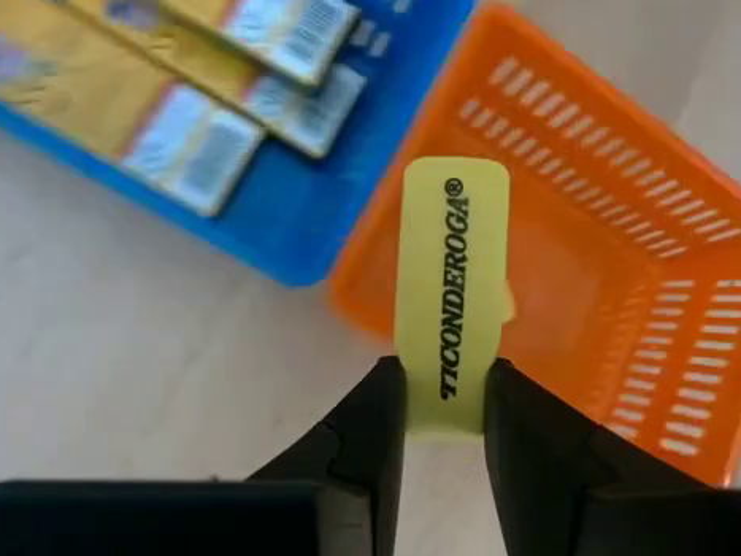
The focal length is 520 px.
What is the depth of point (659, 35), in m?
0.263
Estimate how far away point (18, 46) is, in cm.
16.2
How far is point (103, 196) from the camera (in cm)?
17.9
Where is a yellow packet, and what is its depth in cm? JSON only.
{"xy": [15, 46], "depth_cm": 16.2}
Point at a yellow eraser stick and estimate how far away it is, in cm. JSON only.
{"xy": [453, 304], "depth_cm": 10.1}
